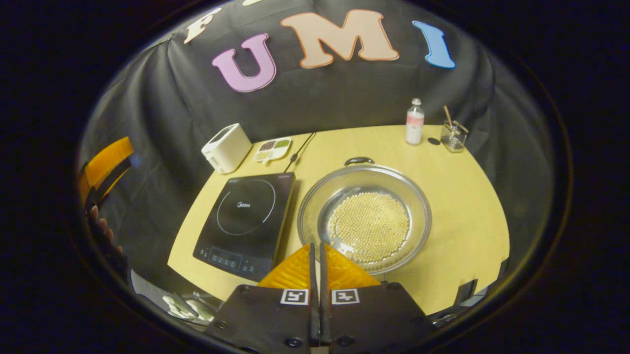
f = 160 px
[INFO] the surface at x=183, y=202 distance from viewpoint: 27.5 inches
[INFO] camera range to the surface at x=308, y=151: 23.8 inches
[INFO] depth of the surface at x=239, y=238: 12.4 inches
